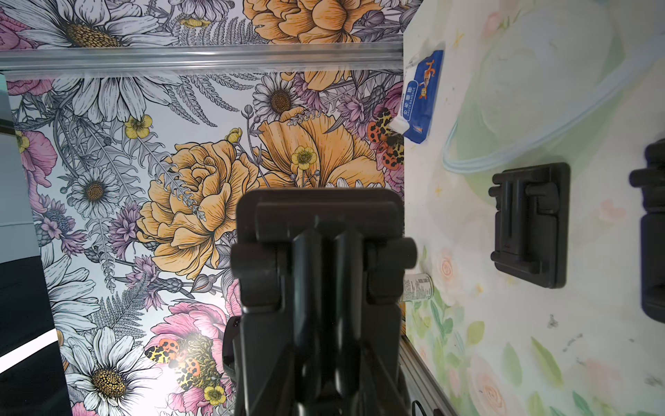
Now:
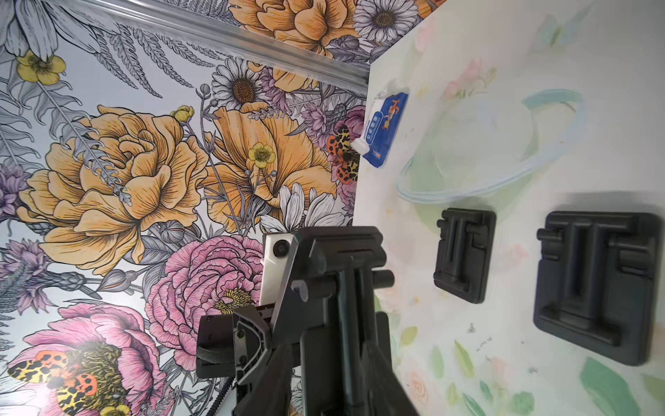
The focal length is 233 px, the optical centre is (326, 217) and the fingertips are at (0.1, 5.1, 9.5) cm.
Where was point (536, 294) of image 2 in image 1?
[641, 268]
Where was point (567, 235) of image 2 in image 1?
out of view
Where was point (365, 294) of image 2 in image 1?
[343, 267]
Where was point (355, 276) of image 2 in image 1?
[324, 243]
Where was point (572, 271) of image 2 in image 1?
out of view
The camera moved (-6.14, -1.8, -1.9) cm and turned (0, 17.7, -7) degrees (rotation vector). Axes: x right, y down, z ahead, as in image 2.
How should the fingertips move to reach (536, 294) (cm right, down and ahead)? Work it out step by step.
Match in image 1: (641, 268)
Lens distortion: small
Corrected for the turn = (641, 268) rotated by (0, -17.7, 7) degrees = (489, 279)
Disparity in x = 489 - 536 = -47 px
Pixels from centre = 489 - 326 = 163 px
Depth = (focal length * move right - pixels from centre * move ahead) / disparity = (233 * (-6.14) - 163 * (-1.9)) / (-47) = (-1430.62 - (-309.7)) / (-47) = -1120.92 / (-47) = 23.8 cm
Right of the camera ≈ 21.5 cm
Down from the camera ≈ 7.4 cm
Offset = (right, down, depth) - fingertips = (21.5, 7.4, 23.8) - (0.1, 5.1, 9.5) = (21.4, 2.3, 14.3) cm
Between the fingers? no
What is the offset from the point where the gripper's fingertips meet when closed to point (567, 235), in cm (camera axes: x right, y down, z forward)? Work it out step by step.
Match in image 1: out of view, so can't triangulate
Estimated depth ≈ 21.6 cm
Right of the camera ≈ 22.4 cm
Down from the camera ≈ 1.5 cm
Offset = (right, down, depth) - fingertips = (22.4, 1.5, 21.6) - (0.1, 5.1, 9.5) = (22.3, -3.6, 12.1) cm
Between the fingers? no
